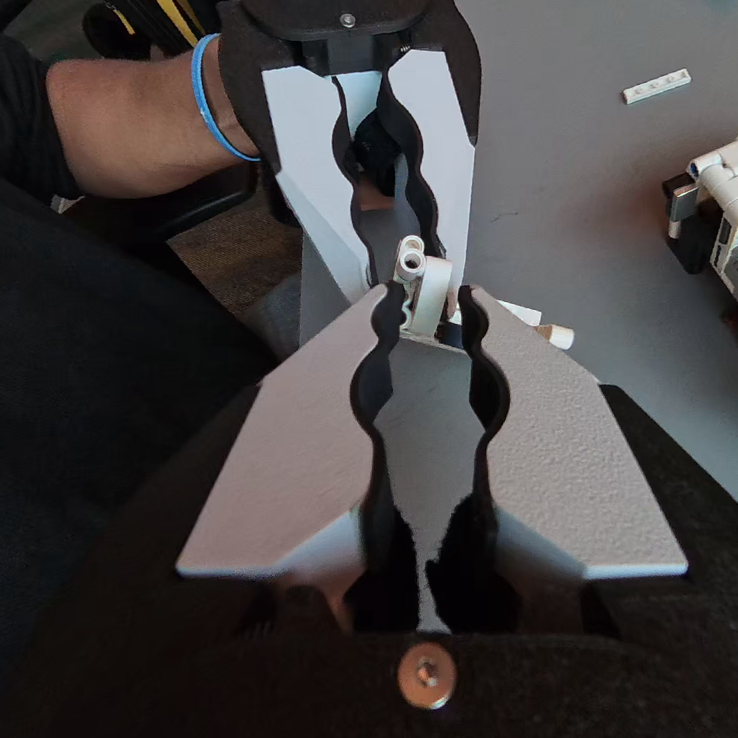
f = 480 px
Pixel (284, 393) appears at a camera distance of 9.7 centimetres.
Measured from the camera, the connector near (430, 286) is 14.4 centimetres away.
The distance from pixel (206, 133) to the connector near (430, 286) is 26.4 centimetres.
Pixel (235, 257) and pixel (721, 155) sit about 136.3 centimetres from each other.
